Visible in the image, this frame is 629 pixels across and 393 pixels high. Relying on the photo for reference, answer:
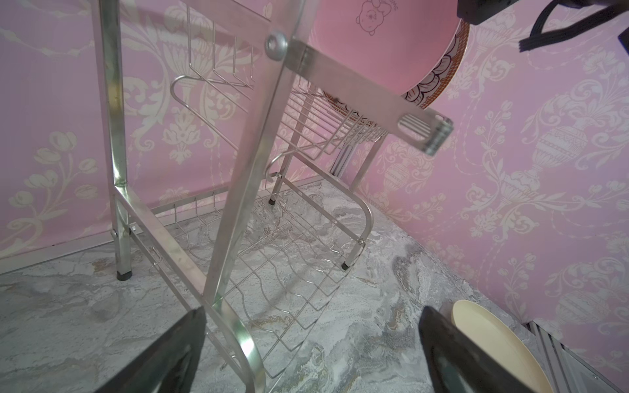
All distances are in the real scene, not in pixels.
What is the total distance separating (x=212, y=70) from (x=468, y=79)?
665 mm

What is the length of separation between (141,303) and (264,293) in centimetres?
16.4

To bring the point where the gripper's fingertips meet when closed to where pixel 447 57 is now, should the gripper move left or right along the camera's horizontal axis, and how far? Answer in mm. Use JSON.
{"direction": "right", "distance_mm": 174}

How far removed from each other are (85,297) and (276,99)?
349 millimetres

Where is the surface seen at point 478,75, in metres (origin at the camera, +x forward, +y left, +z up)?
(0.604, -0.457, 0.300)

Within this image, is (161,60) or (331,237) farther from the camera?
(331,237)

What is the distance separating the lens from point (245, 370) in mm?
167

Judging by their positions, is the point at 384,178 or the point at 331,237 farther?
the point at 384,178

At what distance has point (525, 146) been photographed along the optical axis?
0.57 m

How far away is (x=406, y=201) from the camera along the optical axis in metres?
0.78

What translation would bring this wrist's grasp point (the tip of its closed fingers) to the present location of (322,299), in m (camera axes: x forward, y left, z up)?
(0.308, -0.019, -0.132)

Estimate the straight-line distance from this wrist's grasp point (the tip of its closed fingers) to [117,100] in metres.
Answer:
0.22

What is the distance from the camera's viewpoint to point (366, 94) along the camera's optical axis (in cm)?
8.7

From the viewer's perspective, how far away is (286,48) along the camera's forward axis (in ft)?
0.29

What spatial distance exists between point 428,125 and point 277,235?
42.8 centimetres

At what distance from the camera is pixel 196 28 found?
289 mm

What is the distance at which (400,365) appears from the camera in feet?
1.20

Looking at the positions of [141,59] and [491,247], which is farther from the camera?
[491,247]

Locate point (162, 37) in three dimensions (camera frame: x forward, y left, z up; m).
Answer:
(0.269, 0.183, 0.177)

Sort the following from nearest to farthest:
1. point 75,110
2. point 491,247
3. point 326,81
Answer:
1. point 326,81
2. point 75,110
3. point 491,247

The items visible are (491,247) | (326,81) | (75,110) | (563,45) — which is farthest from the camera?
(491,247)

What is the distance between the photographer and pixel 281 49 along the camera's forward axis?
0.09 m

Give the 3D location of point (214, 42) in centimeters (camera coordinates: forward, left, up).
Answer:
(31.1, 13.8, 19.9)

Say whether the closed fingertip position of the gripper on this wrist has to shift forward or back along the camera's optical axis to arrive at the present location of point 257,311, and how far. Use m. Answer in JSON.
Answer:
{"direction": "forward", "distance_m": 0.244}

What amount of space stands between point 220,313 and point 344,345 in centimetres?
26.2

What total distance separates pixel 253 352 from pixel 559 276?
81.7cm

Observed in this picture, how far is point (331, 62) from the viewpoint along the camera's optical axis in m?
0.09
